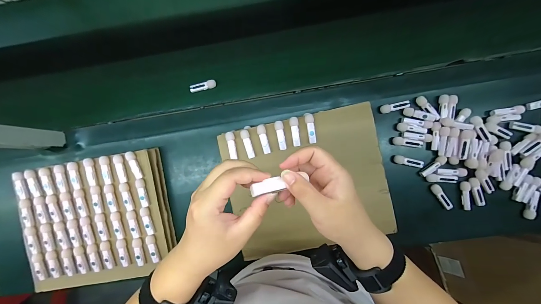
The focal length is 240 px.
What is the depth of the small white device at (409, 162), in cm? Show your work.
Edges: (392, 158), (424, 164)
Actual size ≈ 7.8 cm
Size in pixels = √((424 - 392)² + (164 - 158)²) = 33 px
Distance from the camera = focal length · actual size / size in pixels = 240 · 7.8 / 33 = 56.7 cm
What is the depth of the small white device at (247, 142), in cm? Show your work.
Edges: (243, 129), (252, 158)
Actual size ≈ 6.8 cm
Size in pixels = √((252 - 243)² + (158 - 129)²) = 30 px
Distance from the camera = focal length · actual size / size in pixels = 240 · 6.8 / 30 = 54.4 cm
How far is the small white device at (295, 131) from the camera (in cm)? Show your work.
Edges: (293, 116), (296, 146)
Actual size ≈ 6.6 cm
Size in pixels = √((296 - 293)² + (146 - 116)²) = 30 px
Distance from the camera = focal length · actual size / size in pixels = 240 · 6.6 / 30 = 52.8 cm
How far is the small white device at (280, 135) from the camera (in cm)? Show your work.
Edges: (278, 120), (282, 150)
Actual size ≈ 6.6 cm
Size in pixels = √((282 - 278)² + (150 - 120)²) = 30 px
Distance from the camera = focal length · actual size / size in pixels = 240 · 6.6 / 30 = 52.8 cm
